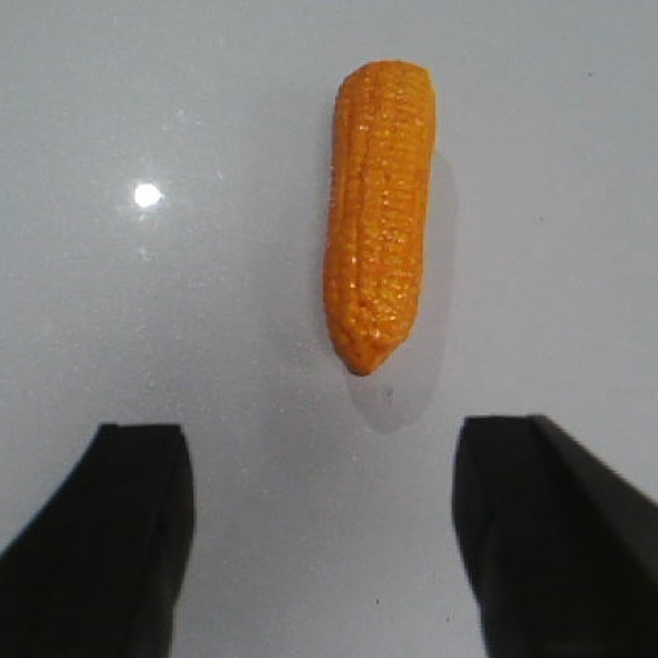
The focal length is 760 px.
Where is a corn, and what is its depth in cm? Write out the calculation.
Location: (383, 105)
Edges: (367, 375), (388, 62)
Size in the image = √((388 - 367)² + (375 - 62)²) = 314 px
Physical size ≈ 13.1 cm
Depth = focal length × physical size / size in the image = 760 × 13.1 / 314 = 31.7 cm
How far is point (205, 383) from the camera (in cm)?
30.7
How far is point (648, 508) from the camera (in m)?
0.084
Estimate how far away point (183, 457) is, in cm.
10.5
